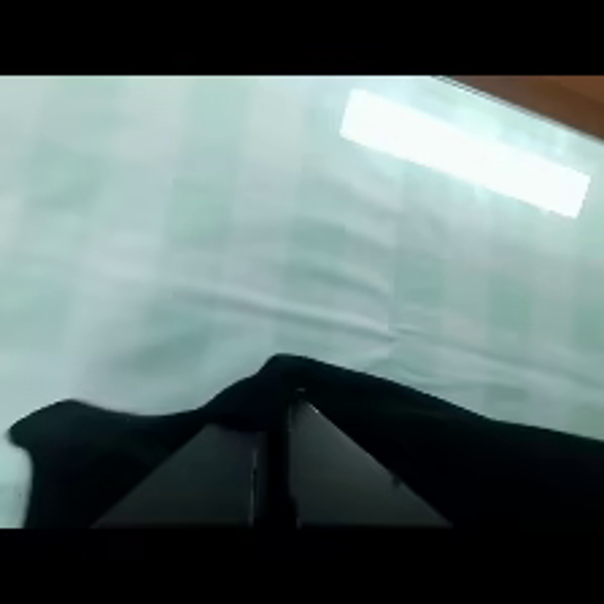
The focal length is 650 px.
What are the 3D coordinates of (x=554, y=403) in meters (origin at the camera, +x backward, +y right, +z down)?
(-0.461, 0.194, 0.065)

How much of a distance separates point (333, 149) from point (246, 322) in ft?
0.44

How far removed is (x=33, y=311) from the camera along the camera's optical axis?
340 millimetres

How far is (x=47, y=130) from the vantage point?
361 millimetres

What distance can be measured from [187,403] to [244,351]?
0.147ft

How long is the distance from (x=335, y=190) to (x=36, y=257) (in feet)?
0.62

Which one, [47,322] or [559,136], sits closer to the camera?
[47,322]

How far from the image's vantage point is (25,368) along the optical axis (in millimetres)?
333

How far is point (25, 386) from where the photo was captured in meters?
0.33

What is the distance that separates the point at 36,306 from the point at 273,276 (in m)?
0.14

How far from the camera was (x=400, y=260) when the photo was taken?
433 millimetres

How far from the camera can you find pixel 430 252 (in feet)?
1.45

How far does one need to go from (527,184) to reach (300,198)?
0.625 feet

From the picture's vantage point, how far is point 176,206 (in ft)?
1.25

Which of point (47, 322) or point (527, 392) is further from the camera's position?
point (527, 392)

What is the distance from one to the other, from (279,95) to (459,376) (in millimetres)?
220

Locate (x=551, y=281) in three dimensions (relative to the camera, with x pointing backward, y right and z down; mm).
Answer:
(-479, 200, -23)

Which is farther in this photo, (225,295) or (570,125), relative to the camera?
(570,125)

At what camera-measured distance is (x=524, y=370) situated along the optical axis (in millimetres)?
456

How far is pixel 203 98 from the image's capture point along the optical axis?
1.315 ft

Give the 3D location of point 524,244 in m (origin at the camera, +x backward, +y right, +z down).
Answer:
(-0.476, 0.179, -0.050)
